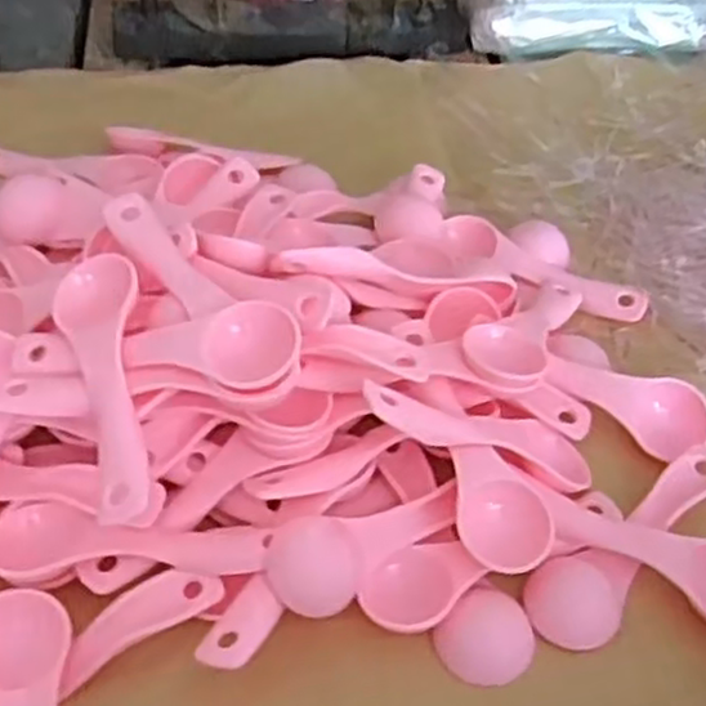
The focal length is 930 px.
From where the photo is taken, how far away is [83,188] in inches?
17.82

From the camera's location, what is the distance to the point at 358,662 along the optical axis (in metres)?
0.332

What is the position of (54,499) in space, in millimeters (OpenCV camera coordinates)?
(-113, 55, 354)

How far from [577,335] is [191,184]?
0.204 metres

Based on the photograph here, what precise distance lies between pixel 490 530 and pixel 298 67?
380 mm

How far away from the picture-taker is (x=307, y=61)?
625 mm

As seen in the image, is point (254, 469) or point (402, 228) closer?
point (254, 469)

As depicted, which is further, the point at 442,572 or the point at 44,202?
the point at 44,202

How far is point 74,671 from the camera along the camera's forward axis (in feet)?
1.036

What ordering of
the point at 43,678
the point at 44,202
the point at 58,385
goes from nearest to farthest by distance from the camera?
1. the point at 43,678
2. the point at 58,385
3. the point at 44,202

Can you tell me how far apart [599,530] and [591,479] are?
0.086ft

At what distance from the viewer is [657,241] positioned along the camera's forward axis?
48.2 cm

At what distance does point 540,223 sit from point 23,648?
1.058 feet

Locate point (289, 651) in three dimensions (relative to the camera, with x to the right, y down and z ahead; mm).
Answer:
(-22, 105, 329)

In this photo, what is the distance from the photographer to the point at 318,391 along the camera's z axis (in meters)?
0.370

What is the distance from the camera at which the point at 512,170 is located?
0.540 metres

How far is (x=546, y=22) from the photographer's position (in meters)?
0.643

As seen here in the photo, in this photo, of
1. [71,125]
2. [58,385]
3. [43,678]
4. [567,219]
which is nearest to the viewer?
[43,678]

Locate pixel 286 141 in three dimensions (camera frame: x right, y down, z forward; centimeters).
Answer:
(-4.1, -13.1, 57.0)

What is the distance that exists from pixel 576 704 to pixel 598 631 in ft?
0.089

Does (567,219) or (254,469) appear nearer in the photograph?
(254,469)

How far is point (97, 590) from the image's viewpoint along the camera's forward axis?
33.5 centimetres

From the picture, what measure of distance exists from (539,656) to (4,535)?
0.661 feet
